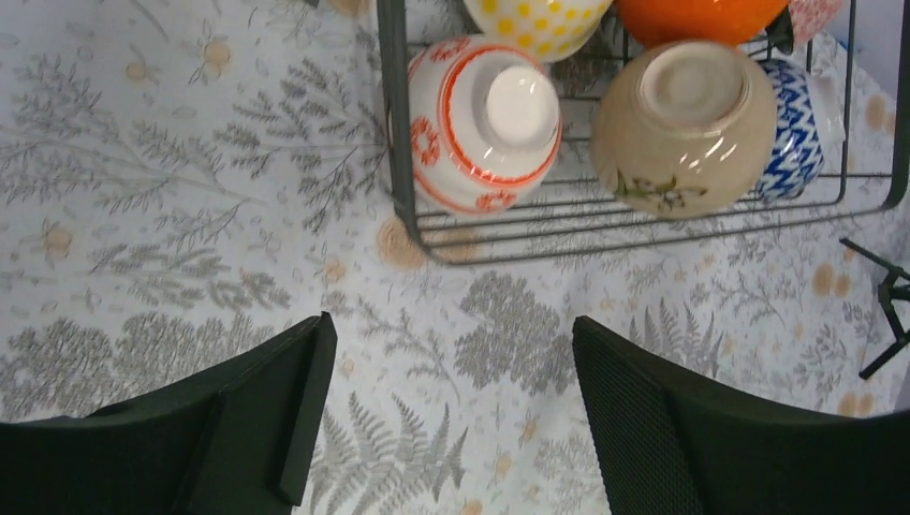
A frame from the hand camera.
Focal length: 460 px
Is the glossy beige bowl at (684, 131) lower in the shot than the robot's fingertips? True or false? false
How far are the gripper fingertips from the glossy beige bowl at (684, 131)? about 194 mm
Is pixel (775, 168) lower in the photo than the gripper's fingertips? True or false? false
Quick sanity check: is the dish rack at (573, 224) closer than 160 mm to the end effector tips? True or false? false
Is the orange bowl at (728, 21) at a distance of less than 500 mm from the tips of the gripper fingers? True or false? true
